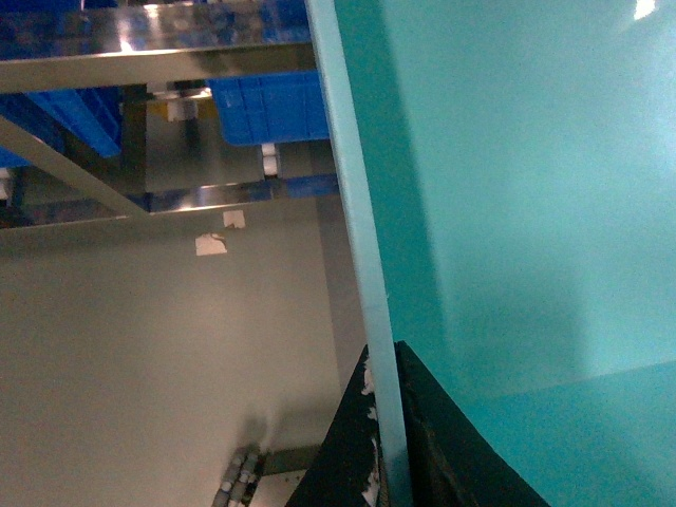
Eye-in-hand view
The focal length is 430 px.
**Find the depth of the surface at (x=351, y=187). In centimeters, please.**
Depth: 6.9 centimeters.

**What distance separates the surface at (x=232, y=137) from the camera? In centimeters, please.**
About 71.0 centimeters.

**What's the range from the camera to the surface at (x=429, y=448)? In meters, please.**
0.069 meters, roughly.

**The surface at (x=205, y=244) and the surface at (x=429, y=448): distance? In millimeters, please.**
approx 958 millimeters

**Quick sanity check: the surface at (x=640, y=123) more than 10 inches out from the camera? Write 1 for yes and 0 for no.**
0

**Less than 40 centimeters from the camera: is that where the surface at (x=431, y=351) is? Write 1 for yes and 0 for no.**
1

